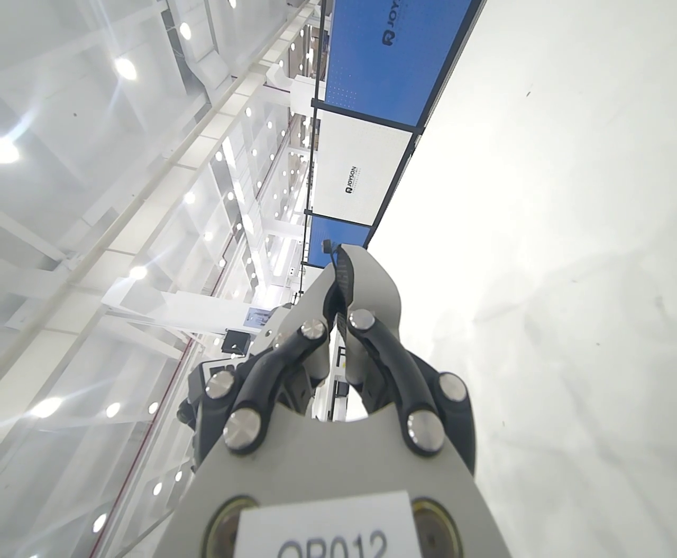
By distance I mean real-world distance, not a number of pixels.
the spot at pixel (x=275, y=382)–the spot at pixel (x=457, y=356) distance ... 18 cm
the spot at pixel (x=338, y=232) distance from lens ... 337 cm
the spot at pixel (x=245, y=206) to the spot at pixel (x=152, y=127) dist ... 249 cm
the spot at pixel (x=275, y=382) z distance from camera ... 7 cm
estimated 3D distance, the spot at pixel (x=111, y=521) to the spot at pixel (x=338, y=232) ... 710 cm
depth of the spot at pixel (x=186, y=259) ... 525 cm
the spot at pixel (x=111, y=521) distance from viewpoint ... 446 cm
